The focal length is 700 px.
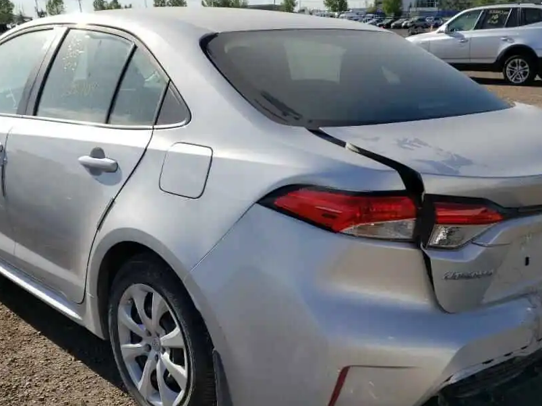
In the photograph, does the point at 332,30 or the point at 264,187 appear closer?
the point at 264,187

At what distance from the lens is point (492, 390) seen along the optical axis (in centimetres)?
250

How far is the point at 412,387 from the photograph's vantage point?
221cm

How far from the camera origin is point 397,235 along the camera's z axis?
2.18 m

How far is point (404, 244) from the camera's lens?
7.16 feet

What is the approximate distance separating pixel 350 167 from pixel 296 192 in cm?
19

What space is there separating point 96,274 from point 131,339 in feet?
1.04

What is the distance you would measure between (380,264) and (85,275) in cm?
147

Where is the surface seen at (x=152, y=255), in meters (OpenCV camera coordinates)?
(-0.46, 0.20, 2.71)

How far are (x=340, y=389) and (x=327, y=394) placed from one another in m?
0.04

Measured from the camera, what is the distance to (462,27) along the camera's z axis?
16.0 m

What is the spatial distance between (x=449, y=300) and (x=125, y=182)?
4.40 feet

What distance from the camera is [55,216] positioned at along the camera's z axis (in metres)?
3.20

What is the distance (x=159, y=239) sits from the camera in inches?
101

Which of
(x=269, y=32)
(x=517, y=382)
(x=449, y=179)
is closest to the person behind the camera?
(x=449, y=179)

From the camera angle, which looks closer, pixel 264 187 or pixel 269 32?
pixel 264 187

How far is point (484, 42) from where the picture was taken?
15499 millimetres

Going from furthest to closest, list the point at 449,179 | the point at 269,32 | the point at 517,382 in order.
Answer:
the point at 269,32 > the point at 517,382 > the point at 449,179

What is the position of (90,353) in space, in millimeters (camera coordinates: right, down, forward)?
(-924, 773, 3557)

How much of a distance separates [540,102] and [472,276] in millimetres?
11440

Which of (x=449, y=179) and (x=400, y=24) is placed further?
(x=400, y=24)

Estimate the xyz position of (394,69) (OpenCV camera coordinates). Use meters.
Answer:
(0.55, -0.60, 3.18)

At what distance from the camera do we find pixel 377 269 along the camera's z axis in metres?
2.18
